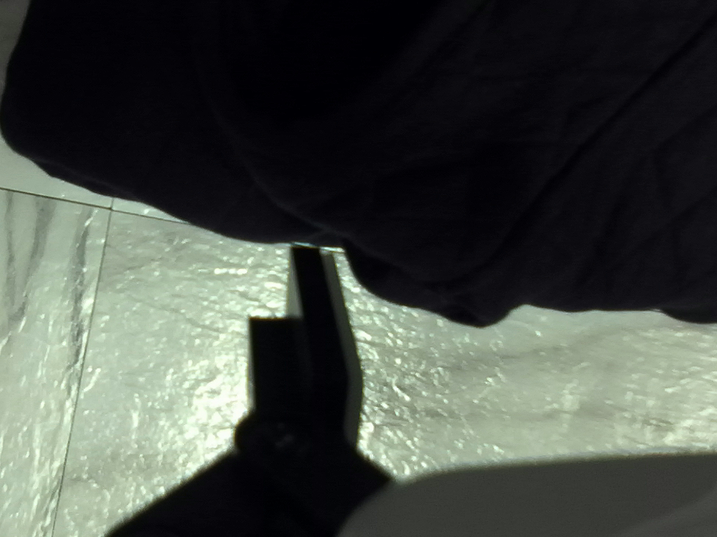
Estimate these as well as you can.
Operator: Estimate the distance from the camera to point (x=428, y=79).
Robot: around 0.181 metres
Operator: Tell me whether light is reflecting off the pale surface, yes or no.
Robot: Yes, bright glints of light are visible on it.
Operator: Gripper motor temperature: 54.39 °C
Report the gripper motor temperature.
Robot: The gripper motor temperature is 54.39 °C.
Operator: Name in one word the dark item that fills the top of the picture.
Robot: Fabric
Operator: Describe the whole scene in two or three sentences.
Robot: A large piece of dark, wrinkled fabric fills the top of the view above a pale, shiny tiled surface with thin seams. A dark gripper reaches up from the bottom toward the fabric, and a smooth grey shape sits in the lower right corner. Bright light glints off the textured surface.
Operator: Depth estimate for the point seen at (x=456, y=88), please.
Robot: around 0.186 metres
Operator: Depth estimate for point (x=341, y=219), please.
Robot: around 0.186 metres
